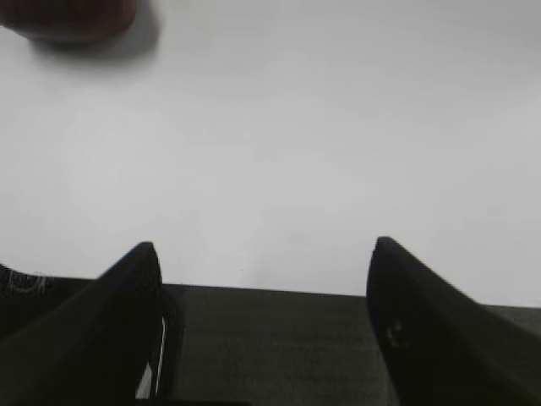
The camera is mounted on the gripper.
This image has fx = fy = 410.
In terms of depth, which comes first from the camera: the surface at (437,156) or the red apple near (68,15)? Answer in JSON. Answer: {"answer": "red apple near (68,15)"}
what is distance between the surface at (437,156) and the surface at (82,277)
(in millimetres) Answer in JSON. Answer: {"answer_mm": 273}
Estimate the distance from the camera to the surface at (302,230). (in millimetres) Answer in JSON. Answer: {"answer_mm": 303}
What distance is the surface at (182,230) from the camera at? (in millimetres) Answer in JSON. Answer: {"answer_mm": 295}
